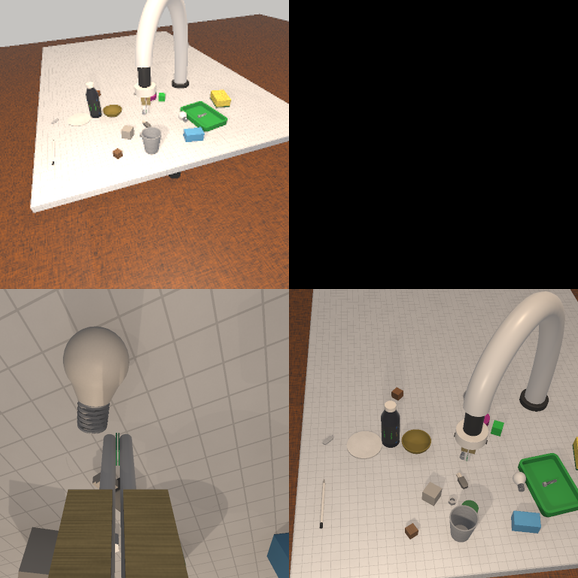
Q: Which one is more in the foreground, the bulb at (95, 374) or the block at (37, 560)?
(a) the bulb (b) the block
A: (a)
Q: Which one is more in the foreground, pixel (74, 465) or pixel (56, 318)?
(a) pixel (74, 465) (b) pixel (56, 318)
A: (b)
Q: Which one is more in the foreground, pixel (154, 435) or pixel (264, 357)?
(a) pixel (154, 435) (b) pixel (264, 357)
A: (b)
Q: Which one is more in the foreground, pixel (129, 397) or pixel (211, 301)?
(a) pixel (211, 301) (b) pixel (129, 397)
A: (a)
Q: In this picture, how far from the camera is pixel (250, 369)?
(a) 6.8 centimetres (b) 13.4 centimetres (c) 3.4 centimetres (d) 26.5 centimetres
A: (b)
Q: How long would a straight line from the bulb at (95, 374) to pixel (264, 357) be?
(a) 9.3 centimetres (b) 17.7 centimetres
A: (a)
